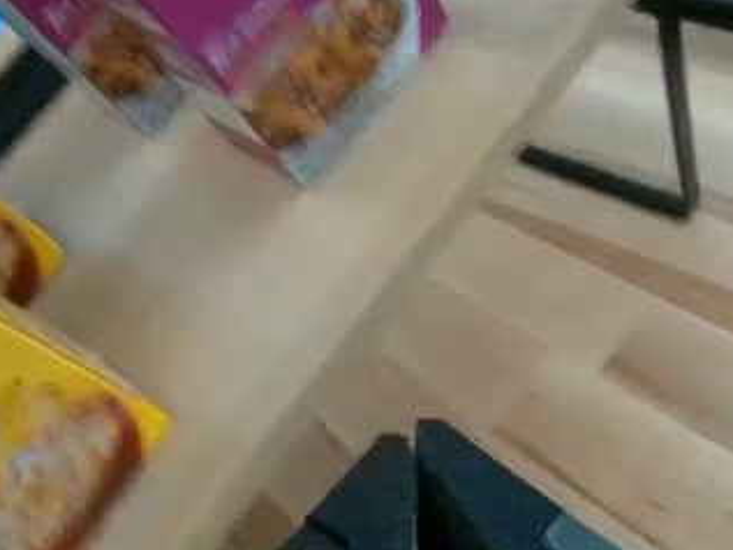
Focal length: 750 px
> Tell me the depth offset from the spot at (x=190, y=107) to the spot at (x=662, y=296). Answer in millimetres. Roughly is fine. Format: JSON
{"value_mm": 44}
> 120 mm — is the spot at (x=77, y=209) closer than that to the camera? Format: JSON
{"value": false}
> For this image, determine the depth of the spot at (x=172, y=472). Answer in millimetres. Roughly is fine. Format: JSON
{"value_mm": 205}
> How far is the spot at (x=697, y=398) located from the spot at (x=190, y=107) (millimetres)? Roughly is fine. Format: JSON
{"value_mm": 231}
